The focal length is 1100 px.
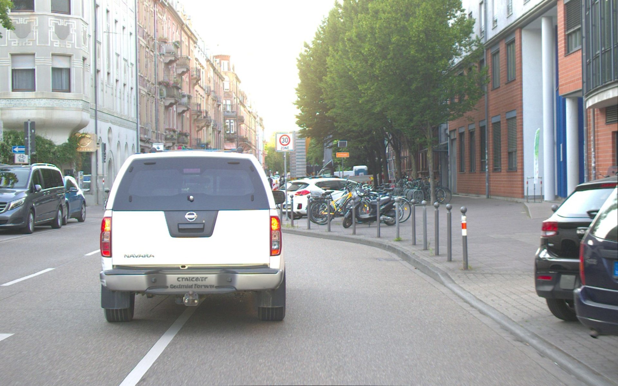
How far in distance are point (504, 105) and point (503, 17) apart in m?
4.04

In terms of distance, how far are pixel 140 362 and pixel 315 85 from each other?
6180 centimetres

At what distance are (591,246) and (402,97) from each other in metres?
36.9

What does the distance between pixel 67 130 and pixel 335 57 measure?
17889 mm

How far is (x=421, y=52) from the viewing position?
1714 inches

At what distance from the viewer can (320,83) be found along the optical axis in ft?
231

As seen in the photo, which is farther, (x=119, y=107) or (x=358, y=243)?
(x=119, y=107)

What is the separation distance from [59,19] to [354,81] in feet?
46.5

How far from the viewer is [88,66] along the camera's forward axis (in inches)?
2054

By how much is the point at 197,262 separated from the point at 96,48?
1765 inches

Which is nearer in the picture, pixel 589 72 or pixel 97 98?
pixel 589 72

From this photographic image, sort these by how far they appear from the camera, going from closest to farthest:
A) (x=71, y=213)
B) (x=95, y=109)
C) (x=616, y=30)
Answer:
1. (x=616, y=30)
2. (x=71, y=213)
3. (x=95, y=109)

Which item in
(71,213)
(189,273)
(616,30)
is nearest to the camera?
(189,273)

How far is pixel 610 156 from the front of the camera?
3272 centimetres

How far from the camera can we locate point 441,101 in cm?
4557

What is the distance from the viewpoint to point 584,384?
325 inches

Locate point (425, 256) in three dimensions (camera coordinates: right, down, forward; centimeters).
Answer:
(214, 122, 1990)

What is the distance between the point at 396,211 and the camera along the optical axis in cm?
3013

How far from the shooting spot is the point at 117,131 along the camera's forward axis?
63278mm

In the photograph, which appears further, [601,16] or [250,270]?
[601,16]

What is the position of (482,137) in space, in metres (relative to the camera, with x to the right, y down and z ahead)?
(9.30, -2.71, 58.59)

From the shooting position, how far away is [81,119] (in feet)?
171

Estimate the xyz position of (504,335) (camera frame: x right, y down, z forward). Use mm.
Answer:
(1924, 1413, 10750)
